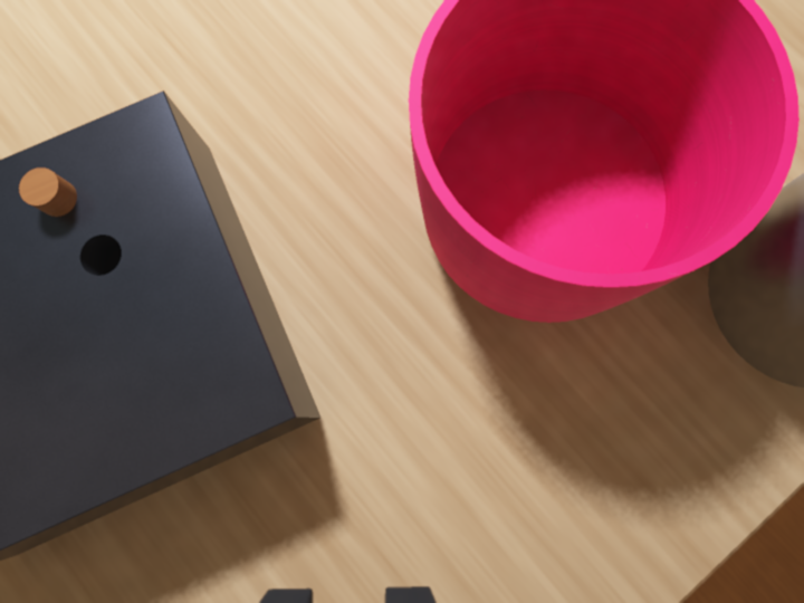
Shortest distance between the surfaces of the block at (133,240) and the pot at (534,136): 7 centimeters
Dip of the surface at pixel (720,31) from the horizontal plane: 89°
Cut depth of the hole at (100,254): 2 centimeters
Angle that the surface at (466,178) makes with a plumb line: 90°
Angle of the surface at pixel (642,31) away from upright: 2°
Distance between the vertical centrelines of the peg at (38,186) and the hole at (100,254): 3 centimeters
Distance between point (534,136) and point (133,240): 18 centimeters
